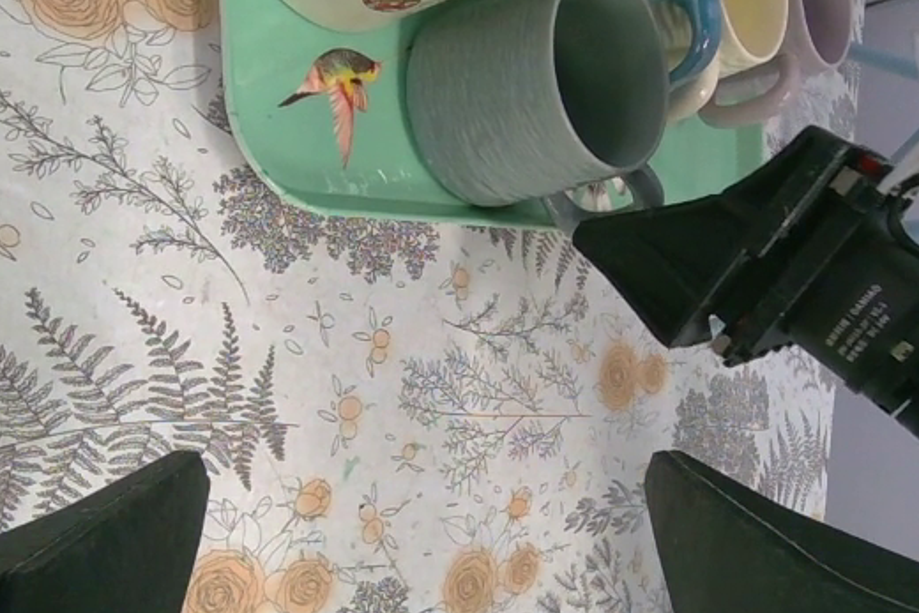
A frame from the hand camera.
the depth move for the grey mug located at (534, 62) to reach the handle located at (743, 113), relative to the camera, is farther
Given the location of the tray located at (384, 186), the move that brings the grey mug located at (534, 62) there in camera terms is 63 mm left, 36 mm down and 57 mm forward.
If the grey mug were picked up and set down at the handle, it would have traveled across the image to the right.
